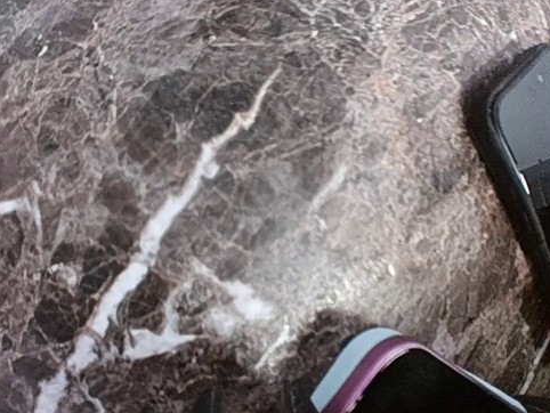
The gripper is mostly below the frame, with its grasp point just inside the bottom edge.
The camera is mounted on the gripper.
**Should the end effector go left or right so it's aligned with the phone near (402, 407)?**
right

